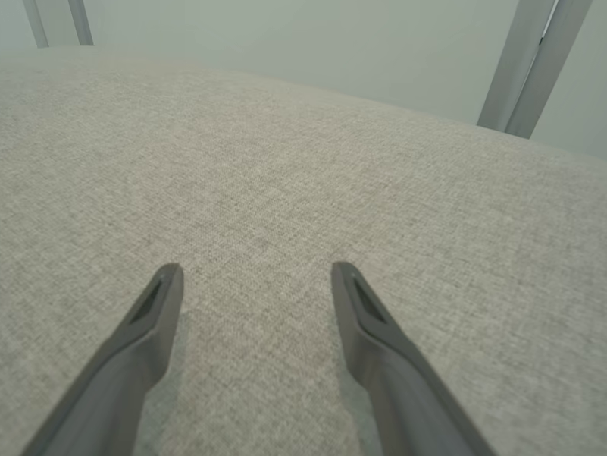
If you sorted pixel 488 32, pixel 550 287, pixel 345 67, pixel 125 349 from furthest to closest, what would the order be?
pixel 345 67, pixel 488 32, pixel 550 287, pixel 125 349

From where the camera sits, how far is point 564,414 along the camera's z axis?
0.099 meters

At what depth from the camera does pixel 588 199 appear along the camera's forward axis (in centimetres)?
18.9

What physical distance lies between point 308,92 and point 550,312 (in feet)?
0.733

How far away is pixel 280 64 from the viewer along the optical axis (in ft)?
2.269

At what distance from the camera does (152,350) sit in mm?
77

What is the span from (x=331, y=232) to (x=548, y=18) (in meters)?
0.497

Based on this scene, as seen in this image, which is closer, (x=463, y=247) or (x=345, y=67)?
(x=463, y=247)

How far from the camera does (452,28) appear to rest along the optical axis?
0.531 m

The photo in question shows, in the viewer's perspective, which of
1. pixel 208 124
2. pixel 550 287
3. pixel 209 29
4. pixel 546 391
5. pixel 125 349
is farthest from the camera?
pixel 209 29

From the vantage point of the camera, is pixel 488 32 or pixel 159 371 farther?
pixel 488 32

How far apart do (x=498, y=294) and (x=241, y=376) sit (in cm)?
8.6

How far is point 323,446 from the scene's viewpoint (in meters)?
0.086

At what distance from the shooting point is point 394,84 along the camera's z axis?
0.606 meters

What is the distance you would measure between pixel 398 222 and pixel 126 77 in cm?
26.6

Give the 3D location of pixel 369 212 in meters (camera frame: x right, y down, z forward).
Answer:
(0.026, -0.006, 0.161)

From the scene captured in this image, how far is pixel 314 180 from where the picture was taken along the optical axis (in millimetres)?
179

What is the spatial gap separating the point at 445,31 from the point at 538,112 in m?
0.160

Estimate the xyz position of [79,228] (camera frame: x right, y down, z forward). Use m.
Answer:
(-0.090, 0.000, 0.139)

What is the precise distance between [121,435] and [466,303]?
105 mm

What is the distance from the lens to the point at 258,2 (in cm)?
65.5

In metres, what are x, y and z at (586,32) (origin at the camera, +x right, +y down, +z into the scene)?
(0.320, -0.223, 0.475)

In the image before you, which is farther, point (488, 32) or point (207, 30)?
point (207, 30)
